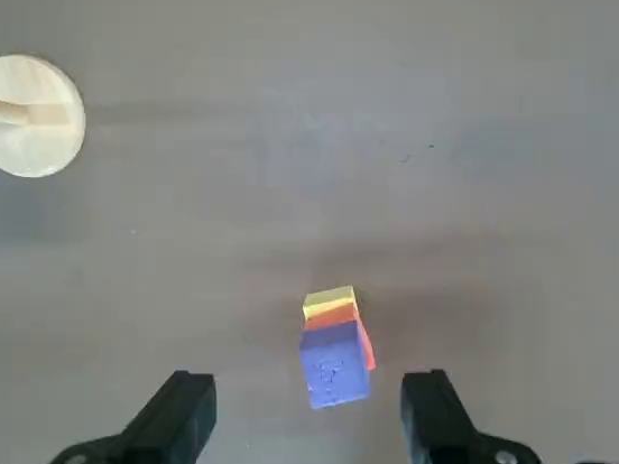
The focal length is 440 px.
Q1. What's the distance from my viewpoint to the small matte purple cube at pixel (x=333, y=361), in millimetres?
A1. 398 millimetres, roughly.

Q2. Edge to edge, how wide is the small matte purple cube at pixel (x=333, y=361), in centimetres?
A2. About 5.7 centimetres, judging by the image.

